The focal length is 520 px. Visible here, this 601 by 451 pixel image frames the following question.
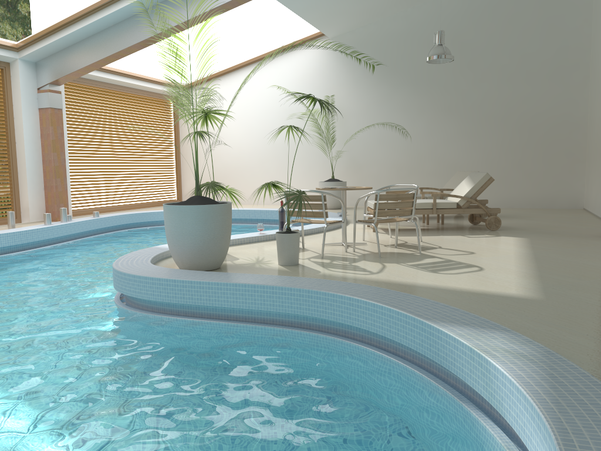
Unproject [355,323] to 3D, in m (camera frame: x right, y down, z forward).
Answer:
(0.38, 0.67, 3.59)

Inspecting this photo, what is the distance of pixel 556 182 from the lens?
446 inches

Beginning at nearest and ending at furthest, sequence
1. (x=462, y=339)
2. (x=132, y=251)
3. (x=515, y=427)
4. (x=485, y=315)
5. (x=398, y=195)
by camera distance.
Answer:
(x=515, y=427) → (x=462, y=339) → (x=485, y=315) → (x=398, y=195) → (x=132, y=251)

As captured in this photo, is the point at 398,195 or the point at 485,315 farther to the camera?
the point at 398,195

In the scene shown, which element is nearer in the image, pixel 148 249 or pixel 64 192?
pixel 148 249

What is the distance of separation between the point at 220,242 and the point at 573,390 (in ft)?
11.3

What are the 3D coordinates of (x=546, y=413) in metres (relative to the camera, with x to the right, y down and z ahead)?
(0.88, 0.67, 1.87)

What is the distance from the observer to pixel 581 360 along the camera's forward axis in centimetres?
258

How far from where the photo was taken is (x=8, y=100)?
970cm

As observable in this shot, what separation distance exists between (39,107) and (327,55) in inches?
263

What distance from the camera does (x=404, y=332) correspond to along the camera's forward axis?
3195 mm

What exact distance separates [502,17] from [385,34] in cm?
258

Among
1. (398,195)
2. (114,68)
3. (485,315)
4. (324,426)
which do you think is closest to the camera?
(324,426)

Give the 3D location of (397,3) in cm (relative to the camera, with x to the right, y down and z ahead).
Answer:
(217, -494, 1161)

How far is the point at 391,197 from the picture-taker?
5669 mm

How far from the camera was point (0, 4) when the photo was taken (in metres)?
19.0

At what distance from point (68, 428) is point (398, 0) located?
1117 cm

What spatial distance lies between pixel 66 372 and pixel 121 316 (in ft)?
4.04

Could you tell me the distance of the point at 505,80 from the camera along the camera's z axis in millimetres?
11500

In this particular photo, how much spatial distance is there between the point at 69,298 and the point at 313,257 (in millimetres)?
2485

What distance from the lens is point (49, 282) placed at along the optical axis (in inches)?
228

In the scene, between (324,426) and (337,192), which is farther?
(337,192)

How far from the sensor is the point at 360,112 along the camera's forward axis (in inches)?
503
